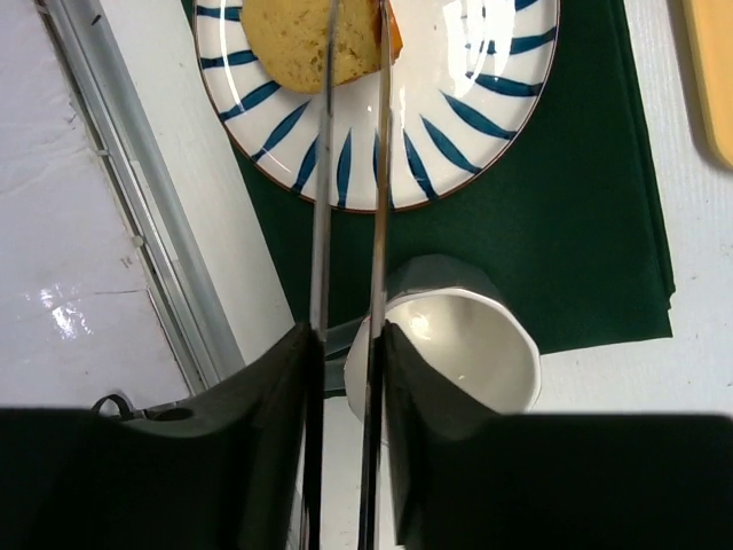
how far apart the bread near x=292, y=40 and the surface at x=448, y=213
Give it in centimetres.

Estimated: 13.1 centimetres.

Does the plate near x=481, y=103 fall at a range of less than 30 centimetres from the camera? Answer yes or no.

Yes.

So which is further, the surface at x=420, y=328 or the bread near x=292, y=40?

It's the surface at x=420, y=328.

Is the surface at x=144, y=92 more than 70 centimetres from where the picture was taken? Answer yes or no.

No.

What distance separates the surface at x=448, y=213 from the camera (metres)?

The depth is 0.277 metres.

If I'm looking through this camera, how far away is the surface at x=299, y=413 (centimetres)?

Its depth is about 11.4 centimetres.

